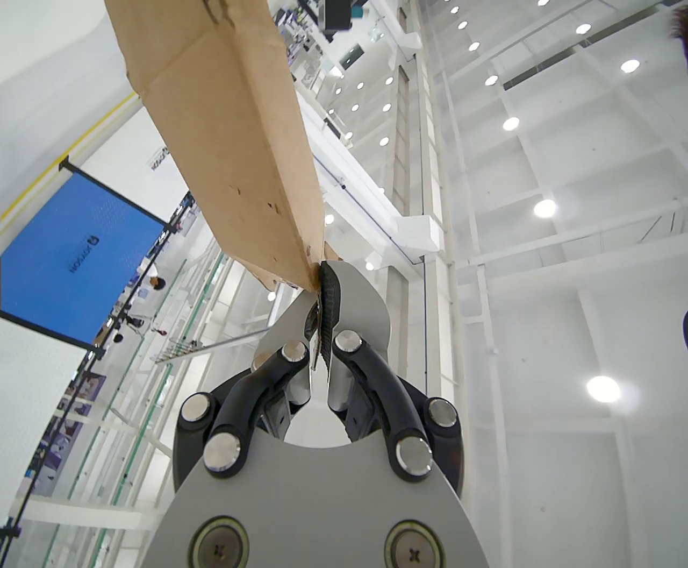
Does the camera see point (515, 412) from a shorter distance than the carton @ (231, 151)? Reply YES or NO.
NO
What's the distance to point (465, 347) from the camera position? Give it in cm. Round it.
375 cm
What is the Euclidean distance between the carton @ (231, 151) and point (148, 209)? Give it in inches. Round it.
125 in
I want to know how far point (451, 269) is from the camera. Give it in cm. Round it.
401 cm
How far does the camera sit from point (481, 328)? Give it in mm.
3586 mm
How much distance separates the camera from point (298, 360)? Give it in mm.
84 mm
